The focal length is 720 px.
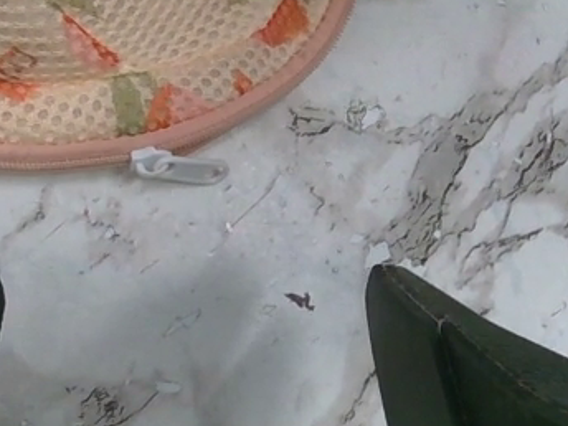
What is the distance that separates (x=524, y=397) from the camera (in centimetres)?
8.3

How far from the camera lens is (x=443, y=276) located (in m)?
0.209

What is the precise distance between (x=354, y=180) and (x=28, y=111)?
8.8 cm

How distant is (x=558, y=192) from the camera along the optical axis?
228mm

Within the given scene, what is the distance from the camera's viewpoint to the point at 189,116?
17.2 cm

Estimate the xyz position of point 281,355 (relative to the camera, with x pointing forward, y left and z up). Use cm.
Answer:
(18.8, 0.1, -3.7)

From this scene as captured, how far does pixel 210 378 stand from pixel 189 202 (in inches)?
1.76

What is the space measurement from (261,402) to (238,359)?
0.013 metres

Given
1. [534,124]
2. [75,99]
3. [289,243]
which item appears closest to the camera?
[75,99]

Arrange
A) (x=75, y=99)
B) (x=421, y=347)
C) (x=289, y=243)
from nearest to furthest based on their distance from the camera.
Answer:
(x=421, y=347), (x=75, y=99), (x=289, y=243)

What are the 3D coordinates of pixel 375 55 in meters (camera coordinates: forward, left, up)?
(0.202, -0.025, 0.044)

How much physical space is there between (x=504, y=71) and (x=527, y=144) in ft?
0.076

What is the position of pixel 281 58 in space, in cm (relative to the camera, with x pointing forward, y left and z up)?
(18.2, 0.1, 3.9)

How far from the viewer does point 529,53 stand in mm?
224

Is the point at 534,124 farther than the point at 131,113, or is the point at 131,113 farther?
the point at 534,124

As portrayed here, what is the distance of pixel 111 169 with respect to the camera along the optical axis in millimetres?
170

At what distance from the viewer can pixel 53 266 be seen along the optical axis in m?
0.164

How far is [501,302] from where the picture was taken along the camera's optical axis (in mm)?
218

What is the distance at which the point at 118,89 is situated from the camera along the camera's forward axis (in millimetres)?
165

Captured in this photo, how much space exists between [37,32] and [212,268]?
71 mm

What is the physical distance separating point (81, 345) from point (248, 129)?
0.224 feet

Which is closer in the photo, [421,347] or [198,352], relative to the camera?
[421,347]

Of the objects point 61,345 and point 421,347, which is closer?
point 421,347
